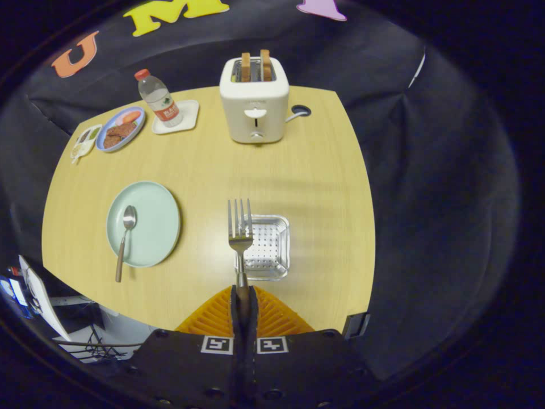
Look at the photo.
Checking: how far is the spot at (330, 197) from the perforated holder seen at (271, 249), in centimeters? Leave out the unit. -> 17.9
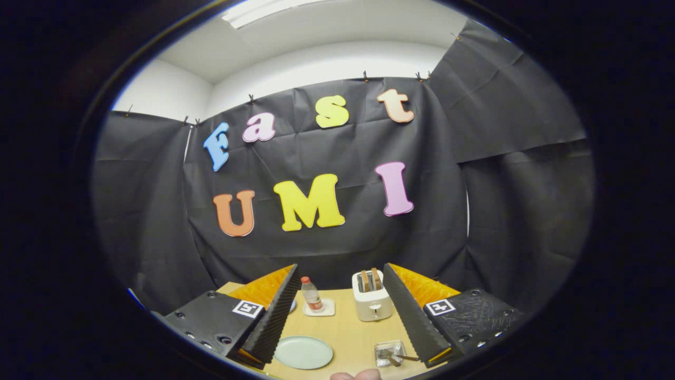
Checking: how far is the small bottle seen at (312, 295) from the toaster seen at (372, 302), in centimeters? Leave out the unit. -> 23.0
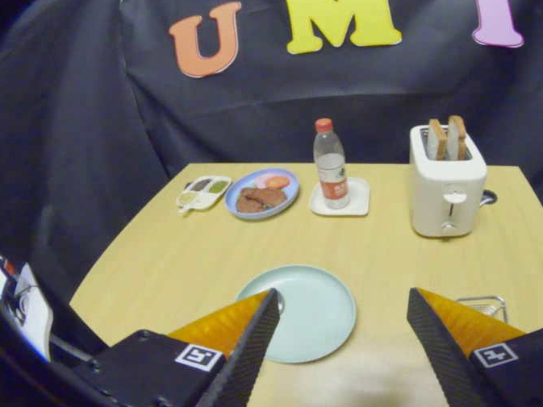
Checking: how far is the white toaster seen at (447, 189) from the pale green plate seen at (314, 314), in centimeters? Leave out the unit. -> 31.9
